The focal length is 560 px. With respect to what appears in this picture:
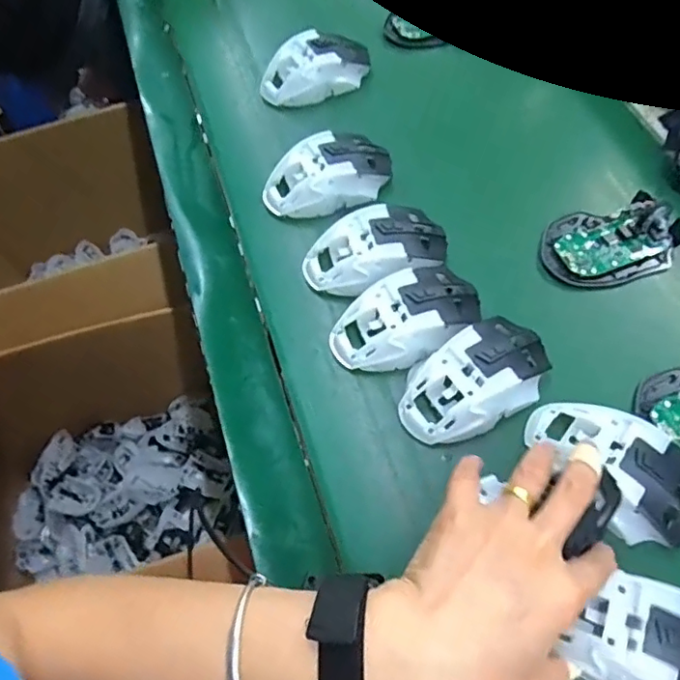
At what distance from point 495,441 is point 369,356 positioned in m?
0.107

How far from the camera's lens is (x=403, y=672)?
0.250 metres

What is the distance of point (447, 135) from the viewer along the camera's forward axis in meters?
0.602

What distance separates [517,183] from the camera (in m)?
0.603

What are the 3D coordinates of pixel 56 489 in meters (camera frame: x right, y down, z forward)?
(-0.503, 0.265, 1.002)

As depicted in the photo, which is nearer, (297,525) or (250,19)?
(297,525)

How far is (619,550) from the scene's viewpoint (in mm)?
356

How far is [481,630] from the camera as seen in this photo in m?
0.256

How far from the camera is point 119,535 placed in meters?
0.965

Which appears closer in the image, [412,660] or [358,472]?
[412,660]

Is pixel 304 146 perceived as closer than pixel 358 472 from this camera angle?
No

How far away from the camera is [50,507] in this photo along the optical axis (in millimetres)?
1007

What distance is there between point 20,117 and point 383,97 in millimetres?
1129

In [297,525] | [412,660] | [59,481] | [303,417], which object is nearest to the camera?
[412,660]

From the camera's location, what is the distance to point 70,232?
4.303 ft

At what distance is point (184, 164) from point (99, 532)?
0.701 m

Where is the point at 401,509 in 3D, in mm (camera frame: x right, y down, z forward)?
(41, 112, 374)

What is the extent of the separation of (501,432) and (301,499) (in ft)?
0.478

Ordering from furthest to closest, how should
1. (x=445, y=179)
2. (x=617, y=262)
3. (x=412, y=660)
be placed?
1. (x=445, y=179)
2. (x=617, y=262)
3. (x=412, y=660)

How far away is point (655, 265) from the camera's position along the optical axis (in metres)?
0.458

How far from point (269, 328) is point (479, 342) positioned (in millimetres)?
161

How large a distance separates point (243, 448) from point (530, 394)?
20.6cm

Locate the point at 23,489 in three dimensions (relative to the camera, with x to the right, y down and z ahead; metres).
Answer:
(-0.611, 0.288, 1.091)
